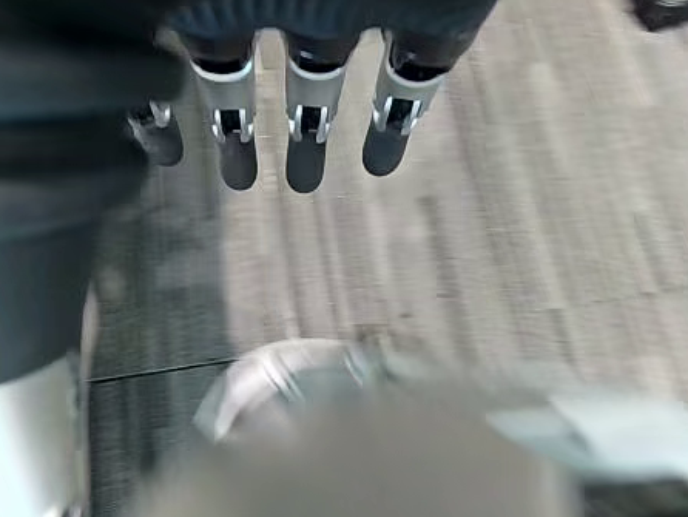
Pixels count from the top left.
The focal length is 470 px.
(1) From where the camera stands, is point 167,326 or point 483,440 closer?
Solution: Point 483,440
(2) From where the camera stands, is point 101,485 or point 596,261 closer?
Solution: Point 101,485
(3) Estimate how far from the lens point 529,141 is.
Solution: Around 66.3 centimeters
(4) Along the viewing direction, how far away is point 417,295?
Solution: Around 59.9 centimeters
(5) How far off is point 150,287 from whoever took this picture?
Solution: Around 59.4 centimeters
